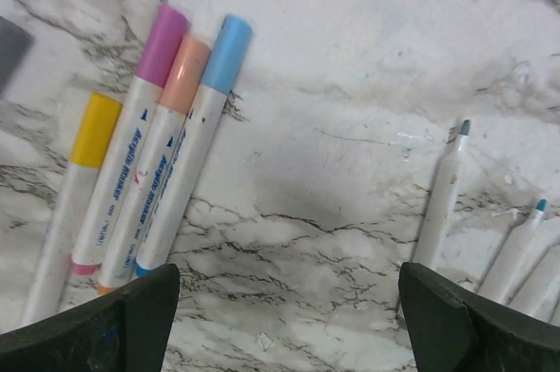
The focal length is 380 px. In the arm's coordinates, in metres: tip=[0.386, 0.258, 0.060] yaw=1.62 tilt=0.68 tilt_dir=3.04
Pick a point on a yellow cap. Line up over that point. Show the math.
Yellow cap: pixel (102, 111)
Where the gripper would land: (281, 244)
Offset right in the picture ≈ -0.075 m
Offset up in the picture ≈ 0.064 m
Picture right, in the arm's axes = (cos(yaw), sin(yaw)) = (cos(1.62), sin(1.62)) = (-0.049, 0.999)
Picture up, in the arm's axes = (-sin(yaw), cos(yaw)) = (-0.999, -0.049)
Move = offset right × picture right + offset up × picture up = -0.075 × (-0.049, 0.999) + 0.064 × (-0.999, -0.049) = (-0.060, -0.078) m
Target = tip + move = (0.386, 0.258) + (-0.060, -0.078) = (0.326, 0.180) m
Length of the move = √((-0.060)² + (-0.078)²) = 0.098 m
Lined up before the move (within 0.02 m)? 0.098 ≥ 0.02, so no
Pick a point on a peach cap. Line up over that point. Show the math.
Peach cap: pixel (181, 87)
Where the gripper would land: (281, 244)
Offset right in the picture ≈ -0.042 m
Offset up in the picture ≈ 0.073 m
Picture right, in the arm's axes = (cos(yaw), sin(yaw)) = (cos(1.62), sin(1.62)) = (-0.049, 0.999)
Picture up, in the arm's axes = (-sin(yaw), cos(yaw)) = (-0.999, -0.049)
Move = offset right × picture right + offset up × picture up = -0.042 × (-0.049, 0.999) + 0.073 × (-0.999, -0.049) = (-0.071, -0.046) m
Target = tip + move = (0.386, 0.258) + (-0.071, -0.046) = (0.315, 0.212) m
Length of the move = √((-0.071)² + (-0.046)²) = 0.085 m
Lined up before the move (within 0.02 m)? 0.085 ≥ 0.02, so no
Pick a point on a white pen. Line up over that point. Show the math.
White pen: pixel (444, 194)
Where the gripper would land: (281, 244)
Offset right in the picture ≈ 0.080 m
Offset up in the picture ≈ 0.025 m
Picture right, in the arm's axes = (cos(yaw), sin(yaw)) = (cos(1.62), sin(1.62)) = (-0.049, 0.999)
Picture up, in the arm's axes = (-sin(yaw), cos(yaw)) = (-0.999, -0.049)
Move = offset right × picture right + offset up × picture up = 0.080 × (-0.049, 0.999) + 0.025 × (-0.999, -0.049) = (-0.029, 0.079) m
Target = tip + move = (0.386, 0.258) + (-0.029, 0.079) = (0.357, 0.337) m
Length of the move = √((-0.029)² + 0.079²) = 0.084 m
Lined up before the move (within 0.02 m)? 0.084 ≥ 0.02, so no
